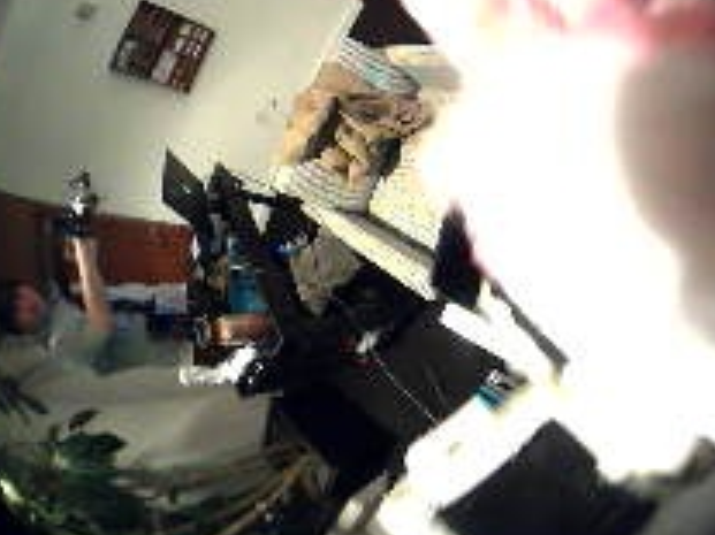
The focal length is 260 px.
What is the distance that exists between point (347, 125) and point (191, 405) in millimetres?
2256

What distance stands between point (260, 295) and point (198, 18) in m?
2.125

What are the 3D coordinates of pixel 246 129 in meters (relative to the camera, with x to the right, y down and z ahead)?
(-0.999, -1.154, 1.988)

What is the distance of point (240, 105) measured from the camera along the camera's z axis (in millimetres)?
1836

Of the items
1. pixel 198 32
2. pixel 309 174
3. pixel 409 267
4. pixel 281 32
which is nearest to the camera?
pixel 409 267

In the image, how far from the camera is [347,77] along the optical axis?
0.783 meters

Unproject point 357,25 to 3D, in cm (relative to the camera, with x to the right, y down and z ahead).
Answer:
(-6.8, -225.5, 180.4)

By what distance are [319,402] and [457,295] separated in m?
1.570

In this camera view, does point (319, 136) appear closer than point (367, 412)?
Yes

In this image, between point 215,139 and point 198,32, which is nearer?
point 198,32

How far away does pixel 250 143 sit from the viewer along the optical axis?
6.830ft

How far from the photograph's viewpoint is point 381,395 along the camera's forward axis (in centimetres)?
148.2

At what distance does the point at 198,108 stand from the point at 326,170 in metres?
1.637

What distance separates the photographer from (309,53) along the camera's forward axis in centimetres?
187.6

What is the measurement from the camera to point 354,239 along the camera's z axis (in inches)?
36.35

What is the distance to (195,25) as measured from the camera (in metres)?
1.200

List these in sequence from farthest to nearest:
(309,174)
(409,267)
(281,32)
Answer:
1. (281,32)
2. (309,174)
3. (409,267)

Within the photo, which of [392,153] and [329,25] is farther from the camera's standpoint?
[329,25]

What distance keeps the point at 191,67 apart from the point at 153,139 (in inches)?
24.84

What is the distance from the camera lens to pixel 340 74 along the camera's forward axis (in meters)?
0.777

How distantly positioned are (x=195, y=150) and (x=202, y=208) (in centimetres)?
140.1

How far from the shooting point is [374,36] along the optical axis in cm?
165.3

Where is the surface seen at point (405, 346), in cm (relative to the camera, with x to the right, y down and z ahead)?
(25.1, 43.4, 138.9)
